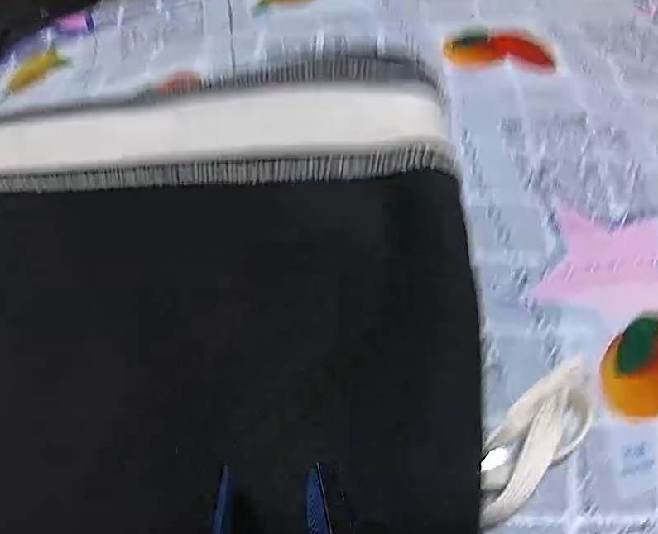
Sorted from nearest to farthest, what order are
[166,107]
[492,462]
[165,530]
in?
[165,530], [492,462], [166,107]

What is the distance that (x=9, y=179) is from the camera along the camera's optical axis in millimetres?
207

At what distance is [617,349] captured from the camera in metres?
0.195

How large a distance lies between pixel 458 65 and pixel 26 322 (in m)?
0.292

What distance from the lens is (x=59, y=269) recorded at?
0.567 ft

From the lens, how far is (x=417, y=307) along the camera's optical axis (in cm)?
14.4

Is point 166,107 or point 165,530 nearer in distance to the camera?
point 165,530

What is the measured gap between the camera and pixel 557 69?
30.9cm

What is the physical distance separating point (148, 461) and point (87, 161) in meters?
0.133

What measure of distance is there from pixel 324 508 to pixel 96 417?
0.087 metres

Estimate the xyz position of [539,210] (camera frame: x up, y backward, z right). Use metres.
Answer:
(0.031, -0.243, 0.107)

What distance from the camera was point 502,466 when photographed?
0.537ft

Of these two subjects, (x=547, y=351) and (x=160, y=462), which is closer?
(x=160, y=462)

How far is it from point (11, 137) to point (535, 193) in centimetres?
26.6

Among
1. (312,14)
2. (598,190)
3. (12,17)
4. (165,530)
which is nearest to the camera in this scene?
(165,530)

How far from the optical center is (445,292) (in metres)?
0.146

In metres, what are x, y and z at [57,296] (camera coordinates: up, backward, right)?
(-0.008, -0.167, -0.098)

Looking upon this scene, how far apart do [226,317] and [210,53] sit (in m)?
0.272

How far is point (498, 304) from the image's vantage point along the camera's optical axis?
0.708ft

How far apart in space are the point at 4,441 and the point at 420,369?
138 mm

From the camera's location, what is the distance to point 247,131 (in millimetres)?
180

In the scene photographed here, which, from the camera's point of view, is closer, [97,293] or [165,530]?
[165,530]

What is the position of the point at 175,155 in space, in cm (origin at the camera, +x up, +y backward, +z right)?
(4.4, -18.5, -5.7)
